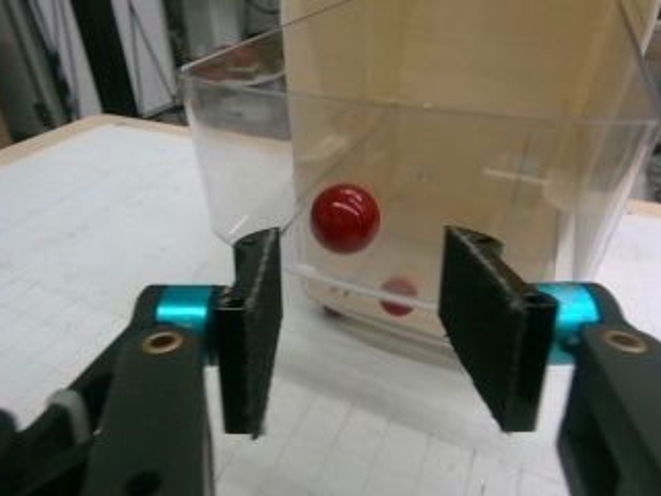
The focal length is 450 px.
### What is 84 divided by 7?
84 divided by 7 is 12.

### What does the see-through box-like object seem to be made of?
It seems to be made of clear plastic.

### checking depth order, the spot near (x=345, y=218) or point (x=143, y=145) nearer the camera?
spot near (x=345, y=218)

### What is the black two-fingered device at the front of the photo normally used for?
It is normally used for gripping and picking up objects.

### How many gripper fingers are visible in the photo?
There are two gripper fingers visible.

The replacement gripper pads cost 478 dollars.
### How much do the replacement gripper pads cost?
478 dollars

